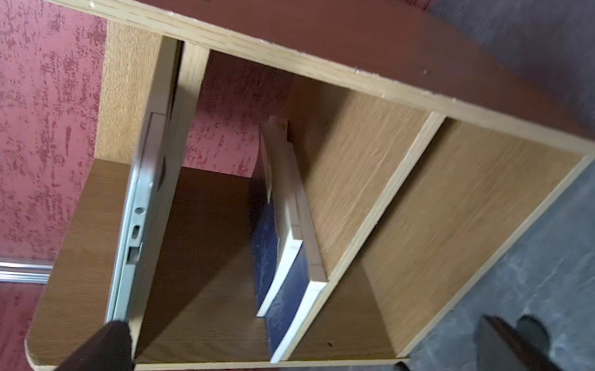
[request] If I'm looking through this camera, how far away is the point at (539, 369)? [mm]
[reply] Roughly 78 millimetres from the viewpoint.
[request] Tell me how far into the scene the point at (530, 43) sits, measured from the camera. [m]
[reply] Depth: 0.350 metres.
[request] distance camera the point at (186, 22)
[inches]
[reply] The camera is 6.6 inches from the point at (186, 22).
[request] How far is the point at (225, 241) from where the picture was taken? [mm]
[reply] Roughly 488 millimetres from the viewpoint.
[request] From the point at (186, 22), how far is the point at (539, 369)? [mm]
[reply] About 172 millimetres apart.
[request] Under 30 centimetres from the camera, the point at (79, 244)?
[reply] No.
